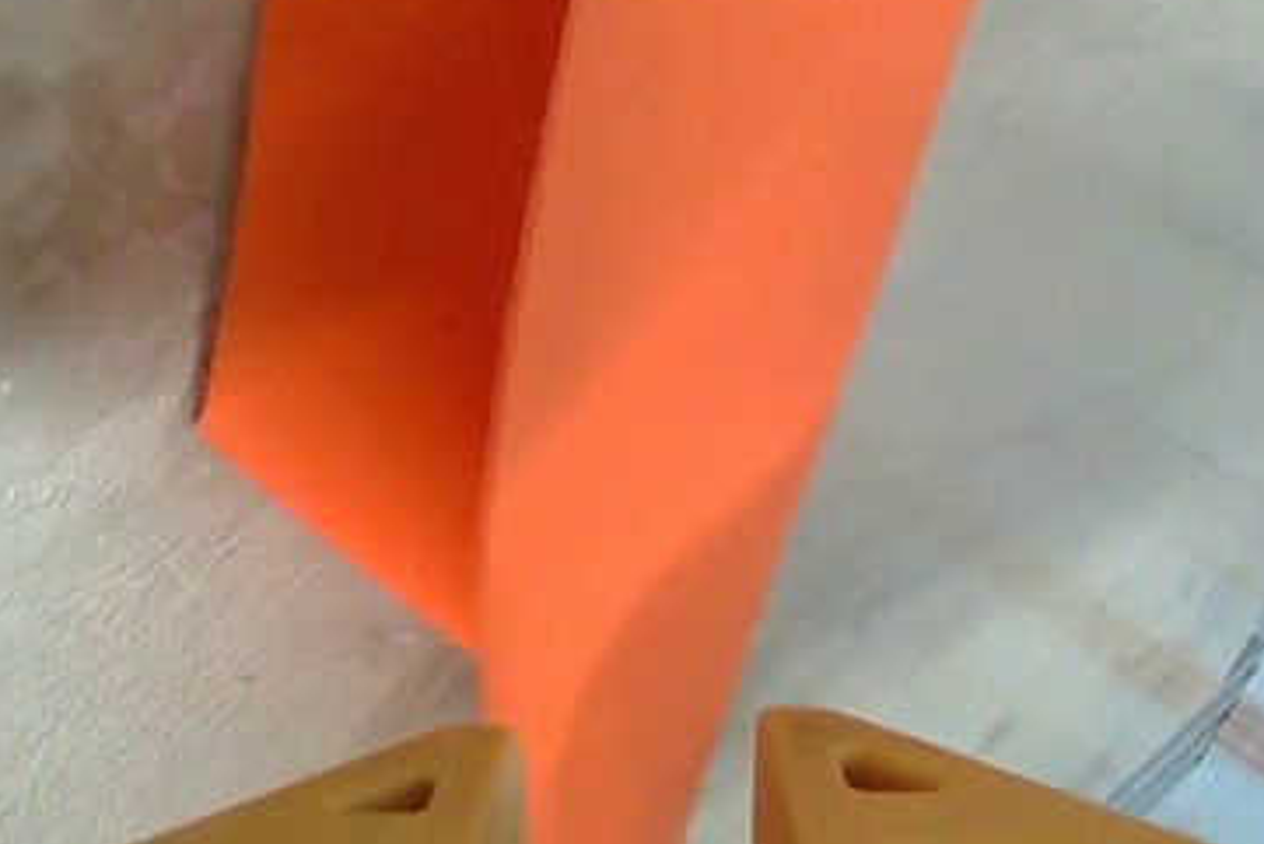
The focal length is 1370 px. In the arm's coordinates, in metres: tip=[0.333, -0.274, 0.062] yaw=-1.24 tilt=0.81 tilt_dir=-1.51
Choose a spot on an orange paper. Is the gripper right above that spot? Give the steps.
Orange paper: pixel (470, 351)
Where the gripper would land: (401, 573)
Gap right in the image ≈ 0.010 m
Gap up in the image ≈ 0.017 m
Image right, in the arm's axes = (cos(yaw), sin(yaw)) = (cos(-1.24), sin(-1.24)) = (0.325, -0.946)
Image up, in the arm's axes = (-sin(yaw), cos(yaw)) = (0.946, 0.325)
Move = gap right × image right + gap up × image up = 0.010 × (0.325, -0.946) + 0.017 × (0.946, 0.325) = (0.019, -0.004) m
Goal = tip + move = (0.333, -0.274) + (0.019, -0.004) = (0.352, -0.278) m
Length of the move = √(0.019² + (-0.004)²) = 0.019 m
Lined up (within 0.02 m)? 0.019 < 0.02, so yes
